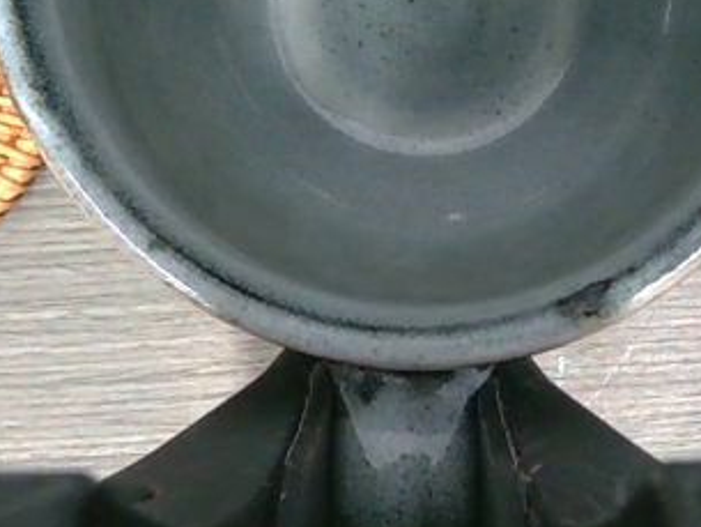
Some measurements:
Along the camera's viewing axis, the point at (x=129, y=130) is 9.1cm out.
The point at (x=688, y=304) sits 18.3cm from the camera.
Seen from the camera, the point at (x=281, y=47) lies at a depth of 11.9cm.
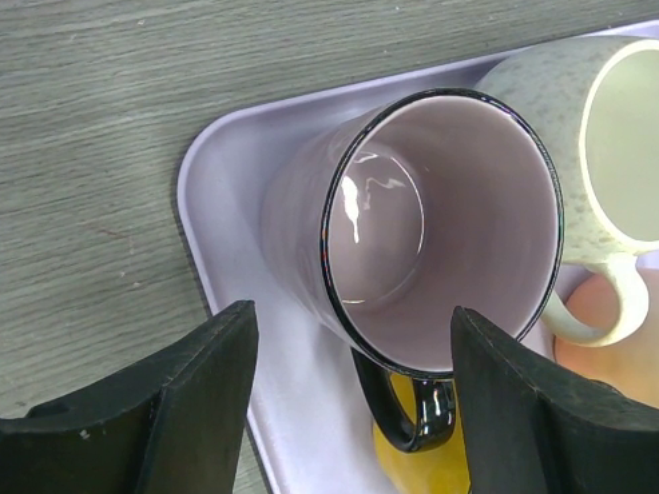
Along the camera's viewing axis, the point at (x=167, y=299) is 21.4cm out.
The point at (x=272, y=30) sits 22.2cm from the camera.
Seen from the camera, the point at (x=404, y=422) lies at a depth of 18.6cm.
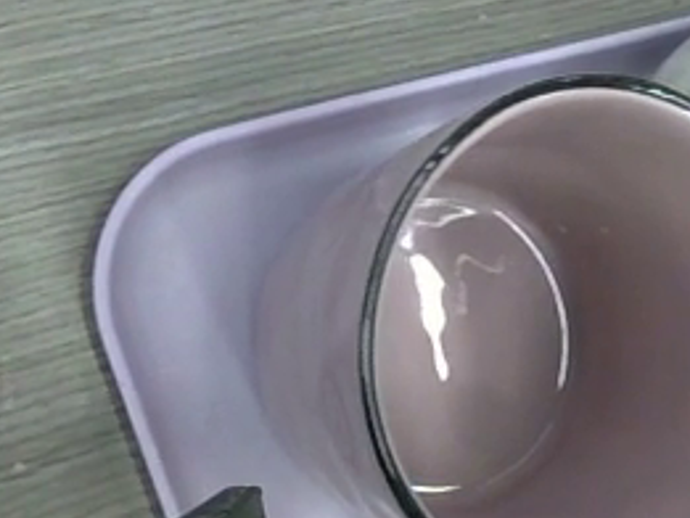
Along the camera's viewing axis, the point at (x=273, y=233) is 23.8cm out.
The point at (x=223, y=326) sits 23.3cm from the camera.
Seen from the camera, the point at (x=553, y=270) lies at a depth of 24.7cm.
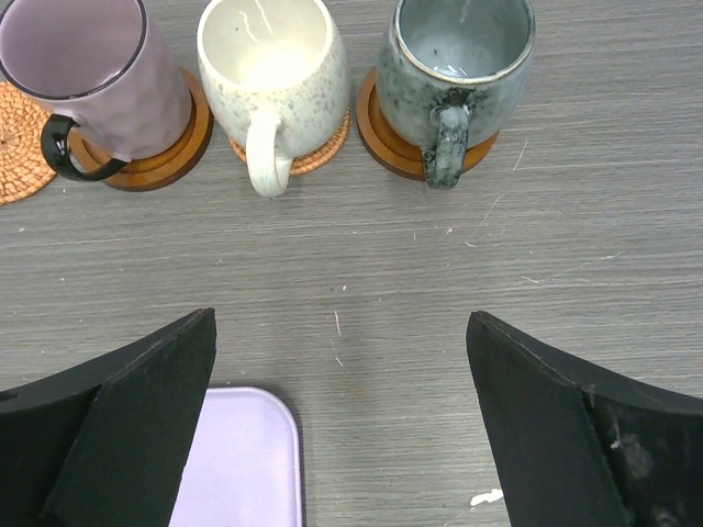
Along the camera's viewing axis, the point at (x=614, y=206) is 31.2cm out.
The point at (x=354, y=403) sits 29.0cm from the camera.
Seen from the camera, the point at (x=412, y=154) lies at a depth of 31.6cm.
